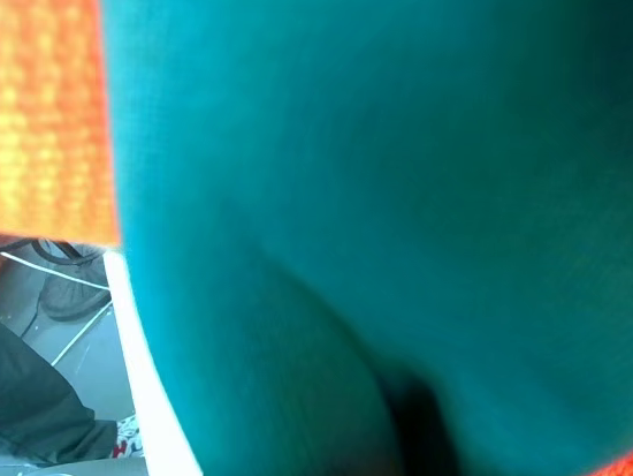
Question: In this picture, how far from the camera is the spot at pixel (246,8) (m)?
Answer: 0.052

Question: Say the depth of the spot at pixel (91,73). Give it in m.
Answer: 0.060

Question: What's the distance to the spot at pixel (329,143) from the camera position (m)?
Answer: 0.058

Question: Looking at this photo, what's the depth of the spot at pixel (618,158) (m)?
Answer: 0.061

